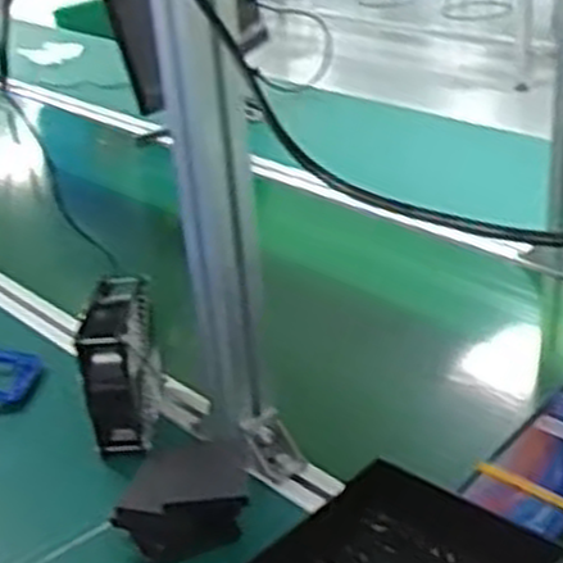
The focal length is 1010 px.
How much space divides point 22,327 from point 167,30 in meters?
0.57

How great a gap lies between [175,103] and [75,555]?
0.33 meters

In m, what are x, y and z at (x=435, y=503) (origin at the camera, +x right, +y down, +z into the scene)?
(0.109, 0.157, 0.704)

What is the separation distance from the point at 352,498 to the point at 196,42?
32.1 cm

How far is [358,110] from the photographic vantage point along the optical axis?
66.07 inches

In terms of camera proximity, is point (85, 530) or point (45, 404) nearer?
point (85, 530)

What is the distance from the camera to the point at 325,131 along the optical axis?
165.0 cm

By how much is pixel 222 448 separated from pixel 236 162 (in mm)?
218

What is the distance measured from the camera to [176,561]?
71.1 centimetres

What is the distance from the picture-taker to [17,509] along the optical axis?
76.7 cm

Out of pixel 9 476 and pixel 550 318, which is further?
pixel 550 318

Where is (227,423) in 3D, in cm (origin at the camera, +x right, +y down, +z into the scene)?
(-4.3, 11.5, 80.4)

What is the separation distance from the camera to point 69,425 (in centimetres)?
84.1

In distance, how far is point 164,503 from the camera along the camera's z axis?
703 millimetres

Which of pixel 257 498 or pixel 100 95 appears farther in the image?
pixel 100 95

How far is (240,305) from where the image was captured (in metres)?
0.78

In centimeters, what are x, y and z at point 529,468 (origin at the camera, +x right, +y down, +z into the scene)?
(18.5, 14.0, 74.9)

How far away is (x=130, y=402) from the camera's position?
2.676 ft

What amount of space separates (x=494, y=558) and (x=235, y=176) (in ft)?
1.05

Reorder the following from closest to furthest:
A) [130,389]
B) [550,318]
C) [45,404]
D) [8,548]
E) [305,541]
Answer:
[305,541] < [8,548] < [130,389] < [45,404] < [550,318]

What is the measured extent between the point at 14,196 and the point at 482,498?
190.7 cm

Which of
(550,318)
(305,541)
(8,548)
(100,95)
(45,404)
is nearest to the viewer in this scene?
(305,541)

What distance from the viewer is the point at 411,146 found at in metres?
1.75
